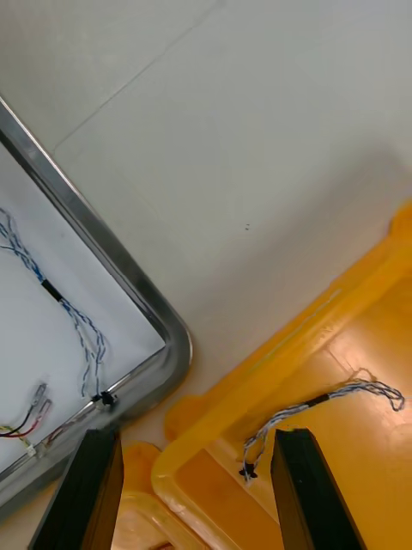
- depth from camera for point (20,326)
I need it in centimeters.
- Roughly 26 centimeters
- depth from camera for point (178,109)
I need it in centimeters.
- Roughly 25 centimeters
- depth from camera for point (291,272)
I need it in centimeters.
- Roughly 27 centimeters
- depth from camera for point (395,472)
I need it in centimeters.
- Roughly 30 centimeters
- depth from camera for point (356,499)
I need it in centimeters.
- Roughly 30 centimeters
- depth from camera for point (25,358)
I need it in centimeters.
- Roughly 26 centimeters
